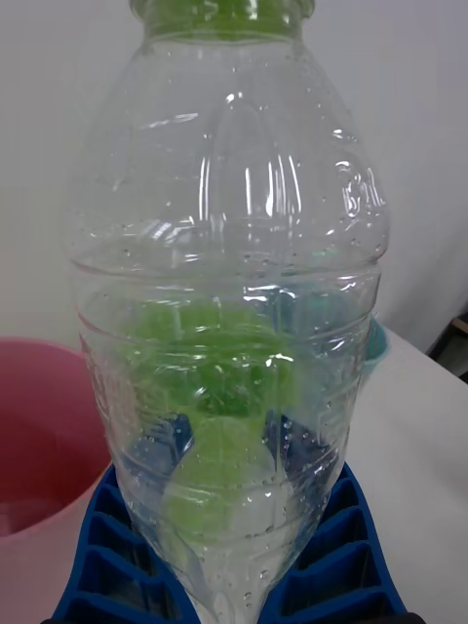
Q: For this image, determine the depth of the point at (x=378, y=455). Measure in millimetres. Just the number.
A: 581
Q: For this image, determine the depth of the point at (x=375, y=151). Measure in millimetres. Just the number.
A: 614
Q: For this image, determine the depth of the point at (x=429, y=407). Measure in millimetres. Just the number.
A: 720
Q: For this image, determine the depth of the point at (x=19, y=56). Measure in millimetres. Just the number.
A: 291
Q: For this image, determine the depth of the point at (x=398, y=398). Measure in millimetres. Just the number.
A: 719
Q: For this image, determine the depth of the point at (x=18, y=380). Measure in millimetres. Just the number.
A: 323
